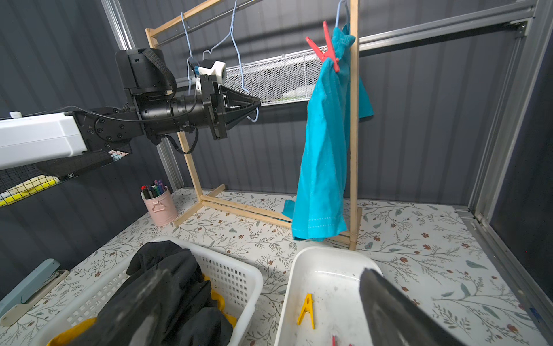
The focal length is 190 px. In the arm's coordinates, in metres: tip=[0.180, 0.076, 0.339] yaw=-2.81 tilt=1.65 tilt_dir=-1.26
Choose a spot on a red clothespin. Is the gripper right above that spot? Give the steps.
Red clothespin: pixel (329, 54)
Spot straight below the gripper: below the image
Error right in the image ~ 0.094 m
Error up in the image ~ 0.206 m
Image right, in the arm's axes = (cos(yaw), sin(yaw)) = (cos(-2.81), sin(-2.81)) = (-0.946, -0.326)
Image up, in the arm's axes = (-sin(yaw), cos(yaw)) = (0.326, -0.946)
Move = error right * image right + error up * image up = 0.094 * (-0.946, -0.326) + 0.206 * (0.326, -0.946) = (-0.022, -0.226) m
New position = tip + move = (0.180, 0.076) + (-0.022, -0.226) = (0.158, -0.150) m
Distance to move = sqrt((-0.022)**2 + (-0.226)**2) = 0.227 m
Lined up (within 0.02 m)? 0.227 >= 0.02, so no
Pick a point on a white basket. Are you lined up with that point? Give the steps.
White basket: pixel (237, 279)
Spot straight below the gripper: below the image
Error right in the image ~ -0.109 m
Error up in the image ~ 0.225 m
Image right, in the arm's axes = (cos(yaw), sin(yaw)) = (cos(-2.81), sin(-2.81)) = (-0.946, -0.326)
Image up, in the arm's axes = (-sin(yaw), cos(yaw)) = (0.326, -0.946)
Move = error right * image right + error up * image up = -0.109 * (-0.946, -0.326) + 0.225 * (0.326, -0.946) = (0.176, -0.177) m
New position = tip + move = (0.180, 0.076) + (0.176, -0.177) = (0.356, -0.101) m
Distance to move = sqrt(0.176**2 + (-0.177)**2) = 0.250 m
Lined up (within 0.02 m)? 0.250 >= 0.02, so no
